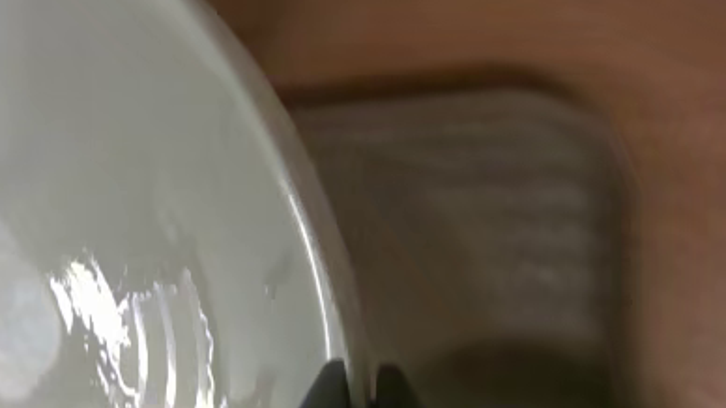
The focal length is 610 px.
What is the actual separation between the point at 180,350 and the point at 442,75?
0.196 metres

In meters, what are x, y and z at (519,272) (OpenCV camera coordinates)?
(0.069, 0.030, 0.272)

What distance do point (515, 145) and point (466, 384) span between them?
0.112m

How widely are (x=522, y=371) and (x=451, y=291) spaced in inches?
1.83

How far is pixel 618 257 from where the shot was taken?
25.5cm

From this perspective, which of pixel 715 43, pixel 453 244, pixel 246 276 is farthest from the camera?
pixel 453 244

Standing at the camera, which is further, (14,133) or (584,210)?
(584,210)

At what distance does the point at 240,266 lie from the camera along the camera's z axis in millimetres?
109

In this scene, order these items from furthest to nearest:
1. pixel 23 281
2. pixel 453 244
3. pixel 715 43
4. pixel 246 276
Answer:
pixel 453 244, pixel 715 43, pixel 23 281, pixel 246 276

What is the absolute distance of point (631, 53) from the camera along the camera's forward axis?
0.248m

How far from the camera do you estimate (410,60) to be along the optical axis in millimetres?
286

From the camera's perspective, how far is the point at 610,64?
9.91 inches

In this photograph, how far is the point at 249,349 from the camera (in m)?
0.114

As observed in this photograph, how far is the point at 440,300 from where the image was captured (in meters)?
0.287

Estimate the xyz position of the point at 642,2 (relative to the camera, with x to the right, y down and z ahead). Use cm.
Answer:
(11.5, -8.3, 24.5)

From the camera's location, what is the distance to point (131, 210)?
0.382 ft

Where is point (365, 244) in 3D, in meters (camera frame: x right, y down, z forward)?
(0.001, 0.019, 0.300)

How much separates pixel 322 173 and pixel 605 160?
0.133 meters

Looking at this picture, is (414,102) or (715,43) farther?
(414,102)

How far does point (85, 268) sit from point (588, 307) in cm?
20.7

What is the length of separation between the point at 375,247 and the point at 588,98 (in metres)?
0.119

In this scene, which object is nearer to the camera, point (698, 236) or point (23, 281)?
point (23, 281)

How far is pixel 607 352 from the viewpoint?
0.849ft
